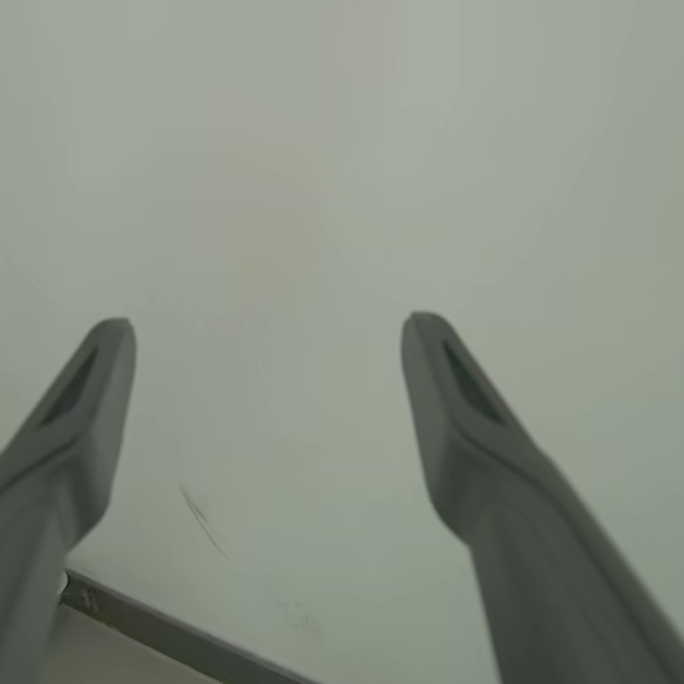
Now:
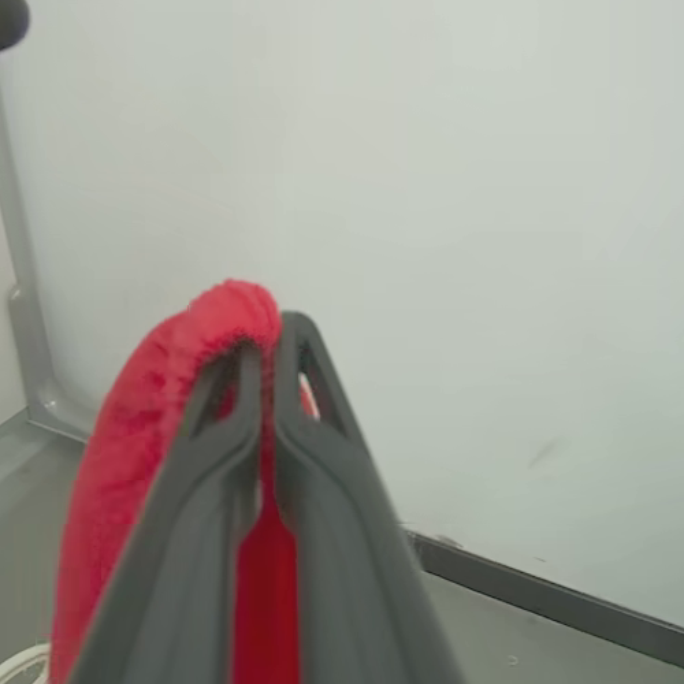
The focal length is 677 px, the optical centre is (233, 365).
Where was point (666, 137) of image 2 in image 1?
[621, 28]
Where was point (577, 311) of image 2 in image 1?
[517, 295]
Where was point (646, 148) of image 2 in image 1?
[593, 47]
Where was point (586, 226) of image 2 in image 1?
[519, 170]
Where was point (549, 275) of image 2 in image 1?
[474, 246]
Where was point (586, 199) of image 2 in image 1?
[515, 130]
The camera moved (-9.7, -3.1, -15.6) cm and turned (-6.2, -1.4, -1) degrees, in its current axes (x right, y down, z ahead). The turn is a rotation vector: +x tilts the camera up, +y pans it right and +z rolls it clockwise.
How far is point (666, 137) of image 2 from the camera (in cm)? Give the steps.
Match in image 1: (621, 28)
Lens distortion: small
Corrected for the turn = (621, 28) rotated by (6.2, 1.4, 1) degrees = (676, -67)
Disparity in y = -67 - 137 = -204 px
Pixels from centre = -67 - 365 = -432 px
Depth = (focal length * move down - pixels from centre * move ahead) / disparity = (677 * (-3.1) - (-432) * (-15.6)) / (-204) = (-2098.7 - 6739.2) / (-204) = -8837.9 / (-204) = 43.3 cm
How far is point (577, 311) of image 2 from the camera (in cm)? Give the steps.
Match in image 1: (517, 295)
Lens distortion: small
Corrected for the turn = (517, 295) rotated by (6.2, 1.4, 1) degrees = (544, 224)
Disparity in y = 224 - 311 = -87 px
Pixels from centre = 224 - 365 = -141 px
Depth = (focal length * move down - pixels from centre * move ahead) / disparity = (677 * (-3.1) - (-141) * (-15.6)) / (-87) = (-2098.7 - 2199.6) / (-87) = -4298.3 / (-87) = 49.4 cm
